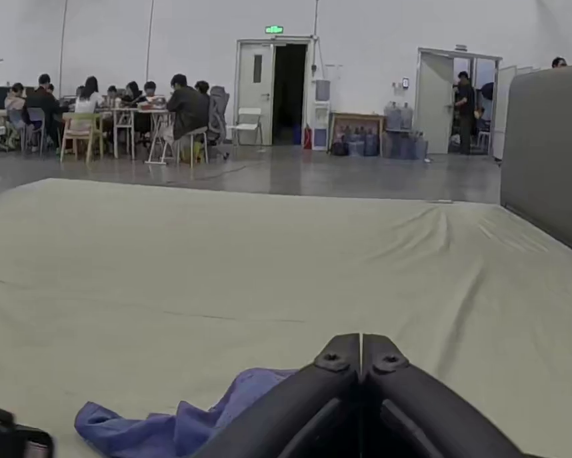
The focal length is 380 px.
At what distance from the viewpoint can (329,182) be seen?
447.3cm

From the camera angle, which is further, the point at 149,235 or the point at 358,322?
the point at 149,235

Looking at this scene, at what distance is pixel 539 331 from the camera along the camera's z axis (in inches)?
20.11

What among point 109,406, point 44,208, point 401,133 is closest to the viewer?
point 109,406

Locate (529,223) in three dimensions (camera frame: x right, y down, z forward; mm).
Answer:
(780, 2, 1052)

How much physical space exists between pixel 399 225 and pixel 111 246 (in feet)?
2.631

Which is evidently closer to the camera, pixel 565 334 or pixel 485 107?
pixel 565 334

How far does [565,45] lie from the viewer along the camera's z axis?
5666 mm

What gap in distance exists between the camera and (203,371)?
48.6 centimetres

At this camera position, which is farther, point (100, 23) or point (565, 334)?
point (100, 23)

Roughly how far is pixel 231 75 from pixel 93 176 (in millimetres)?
3744

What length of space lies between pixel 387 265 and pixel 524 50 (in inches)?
301.88

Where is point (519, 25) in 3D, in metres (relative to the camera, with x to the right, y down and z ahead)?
(4.554, -4.015, 5.751)

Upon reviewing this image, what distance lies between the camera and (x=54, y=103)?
5.099 metres

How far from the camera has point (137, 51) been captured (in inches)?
276.66

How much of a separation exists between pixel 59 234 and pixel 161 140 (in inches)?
183.60

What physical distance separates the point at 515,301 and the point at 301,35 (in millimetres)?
7017

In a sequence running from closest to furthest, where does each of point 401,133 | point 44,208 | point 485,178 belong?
1. point 44,208
2. point 485,178
3. point 401,133

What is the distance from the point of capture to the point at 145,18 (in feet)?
22.301

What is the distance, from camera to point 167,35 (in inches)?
269.78

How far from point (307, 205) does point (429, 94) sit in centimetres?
634.8

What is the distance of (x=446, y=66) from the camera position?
20.696 ft

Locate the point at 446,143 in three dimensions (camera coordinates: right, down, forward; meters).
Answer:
(3.113, -1.649, 6.778)
